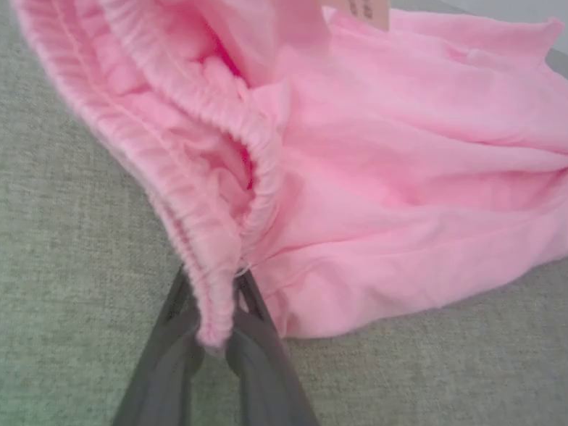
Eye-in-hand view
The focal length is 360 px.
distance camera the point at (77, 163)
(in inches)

About 3.7 inches.

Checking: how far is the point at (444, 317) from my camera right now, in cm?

12.4 centimeters.

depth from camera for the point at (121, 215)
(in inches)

3.7 inches from the camera.

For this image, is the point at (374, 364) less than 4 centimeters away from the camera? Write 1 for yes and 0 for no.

0

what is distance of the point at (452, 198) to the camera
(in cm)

I'd say 13.1 centimeters.

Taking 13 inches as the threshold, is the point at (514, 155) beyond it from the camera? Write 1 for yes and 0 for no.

0

